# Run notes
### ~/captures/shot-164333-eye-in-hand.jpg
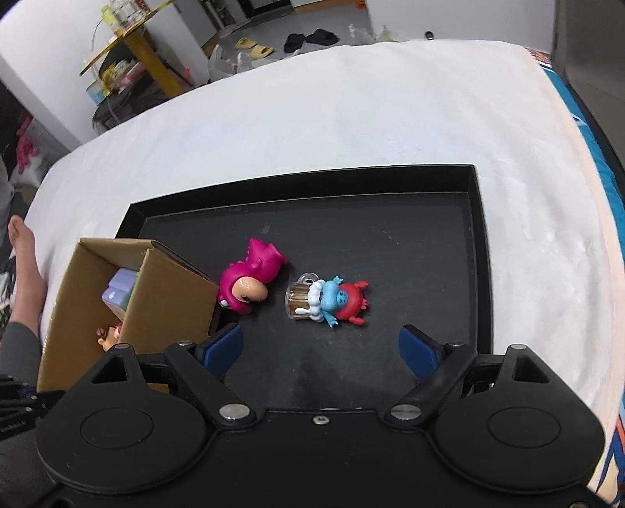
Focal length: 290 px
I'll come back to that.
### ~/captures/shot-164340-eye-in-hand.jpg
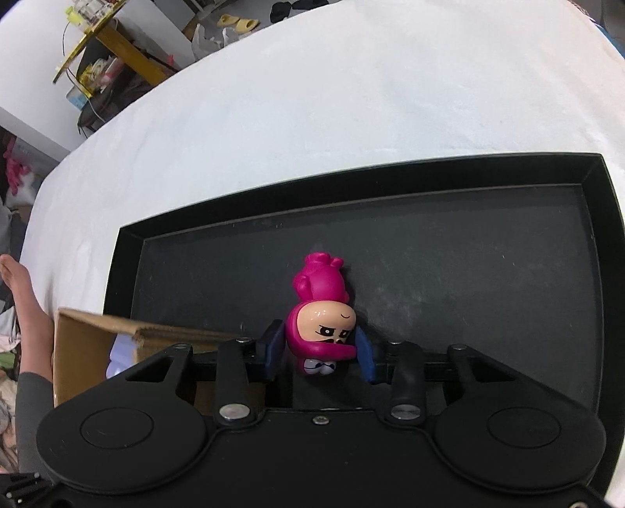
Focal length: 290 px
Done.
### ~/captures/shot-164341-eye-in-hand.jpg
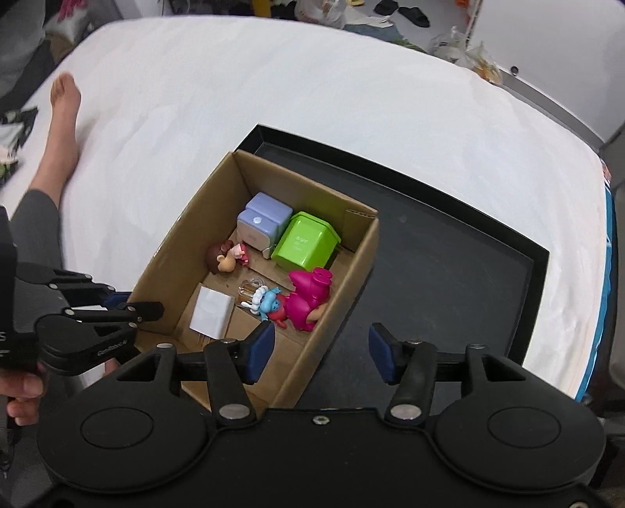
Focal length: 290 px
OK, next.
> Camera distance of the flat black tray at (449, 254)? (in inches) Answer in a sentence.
The distance between the camera and the flat black tray at (449, 254) comes out to 12.9 inches.
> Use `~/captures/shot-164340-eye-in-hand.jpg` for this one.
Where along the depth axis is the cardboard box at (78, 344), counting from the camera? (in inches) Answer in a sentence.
The cardboard box at (78, 344) has a depth from the camera of 6.7 inches.
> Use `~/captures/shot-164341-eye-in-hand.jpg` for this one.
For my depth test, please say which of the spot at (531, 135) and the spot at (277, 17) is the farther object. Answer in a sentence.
Measured from the camera, the farther of the spot at (531, 135) and the spot at (277, 17) is the spot at (277, 17).
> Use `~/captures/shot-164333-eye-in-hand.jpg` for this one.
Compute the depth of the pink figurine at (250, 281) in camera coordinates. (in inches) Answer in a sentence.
Seen from the camera, the pink figurine at (250, 281) lies at a depth of 9.0 inches.
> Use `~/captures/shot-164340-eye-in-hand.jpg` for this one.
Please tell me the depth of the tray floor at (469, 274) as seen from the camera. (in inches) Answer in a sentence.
By my estimate, the tray floor at (469, 274) is 6.1 inches from the camera.
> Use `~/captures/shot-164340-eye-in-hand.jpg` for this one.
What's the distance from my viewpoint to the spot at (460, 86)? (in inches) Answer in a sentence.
The spot at (460, 86) appears at a camera distance of 7.9 inches.
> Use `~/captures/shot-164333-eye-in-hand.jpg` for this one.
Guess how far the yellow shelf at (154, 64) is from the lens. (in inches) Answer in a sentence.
The yellow shelf at (154, 64) has a depth from the camera of 37.0 inches.
